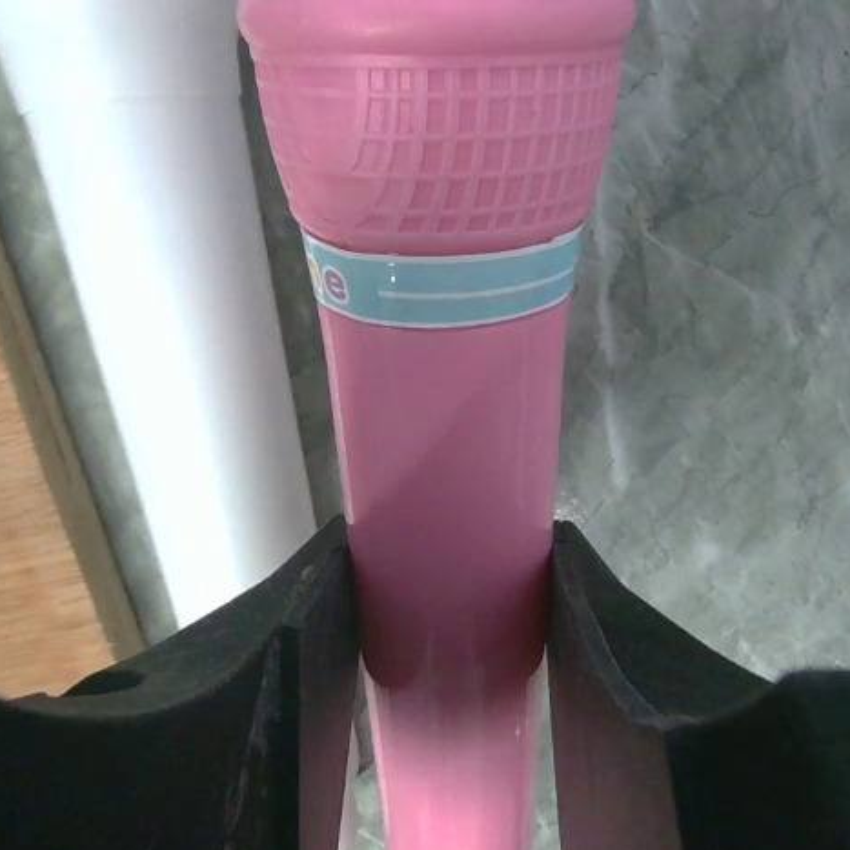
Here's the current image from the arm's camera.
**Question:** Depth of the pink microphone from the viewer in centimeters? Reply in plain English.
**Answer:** I'd say 8.1 centimetres.

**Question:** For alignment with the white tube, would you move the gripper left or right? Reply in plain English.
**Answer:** The answer is left.

